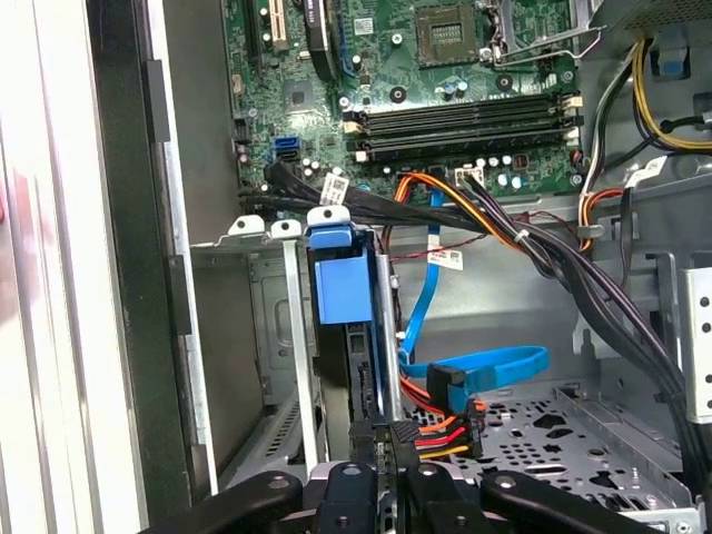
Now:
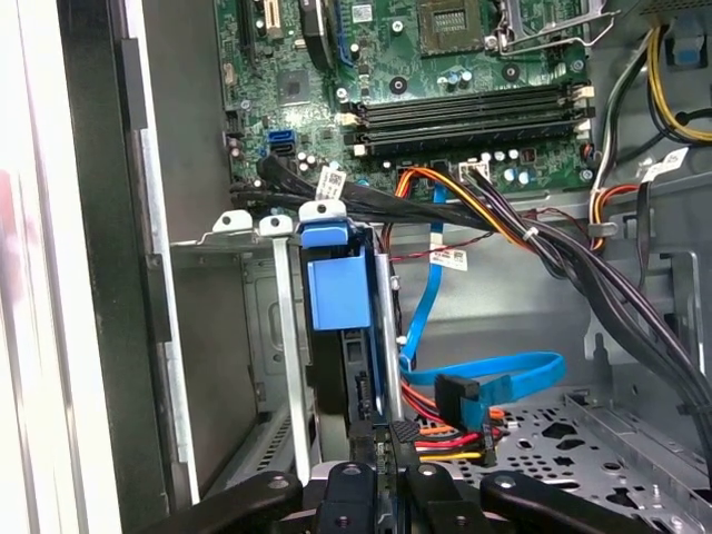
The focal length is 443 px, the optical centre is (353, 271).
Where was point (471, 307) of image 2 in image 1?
[467, 305]
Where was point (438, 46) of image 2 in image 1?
[436, 57]
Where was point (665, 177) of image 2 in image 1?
[647, 183]
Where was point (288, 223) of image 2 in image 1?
[297, 226]
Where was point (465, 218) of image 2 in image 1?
[461, 221]
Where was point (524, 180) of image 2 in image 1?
[517, 185]
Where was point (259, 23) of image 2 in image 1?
[266, 36]
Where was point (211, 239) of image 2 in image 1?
[227, 241]
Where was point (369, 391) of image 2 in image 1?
[371, 380]
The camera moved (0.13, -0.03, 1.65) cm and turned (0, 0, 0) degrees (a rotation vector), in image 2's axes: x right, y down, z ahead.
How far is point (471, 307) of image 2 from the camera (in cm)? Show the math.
In image 1: (467, 305)
Lens distortion: small
With the camera's turn undone = (467, 305) rotated by (0, 0, 0) degrees = (467, 305)
Disparity in x = 467 − 471 = -4 px, too small to triangulate
Depth ≈ 32.2 cm
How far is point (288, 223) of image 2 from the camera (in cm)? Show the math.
In image 1: (297, 226)
Lens distortion: small
With the camera's turn undone = (297, 226) rotated by (0, 0, 0) degrees = (297, 226)
Disparity in x = 297 − 288 = 9 px, too small to triangulate
Depth ≈ 16.5 cm
